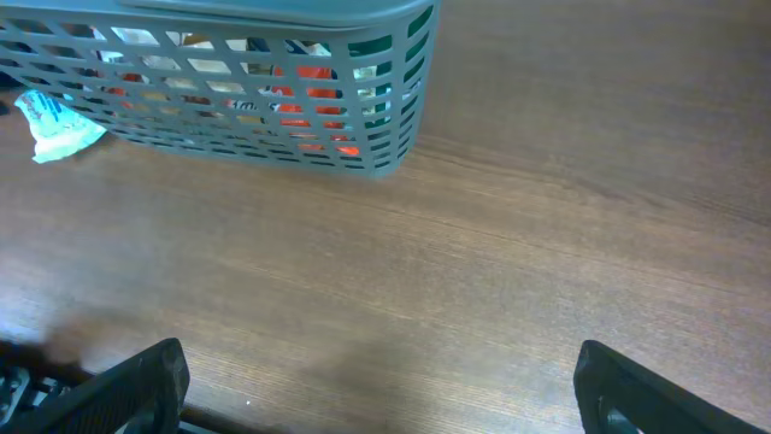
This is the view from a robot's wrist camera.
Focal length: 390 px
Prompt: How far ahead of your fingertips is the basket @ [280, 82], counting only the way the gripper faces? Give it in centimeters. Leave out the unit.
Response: 19.7

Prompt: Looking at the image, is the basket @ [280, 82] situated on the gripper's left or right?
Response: left

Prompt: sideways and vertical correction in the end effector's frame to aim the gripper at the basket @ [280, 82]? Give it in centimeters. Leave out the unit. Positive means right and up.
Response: [-6.8, 4.4]

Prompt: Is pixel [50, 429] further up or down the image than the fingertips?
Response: down

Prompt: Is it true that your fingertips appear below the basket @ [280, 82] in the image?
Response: yes

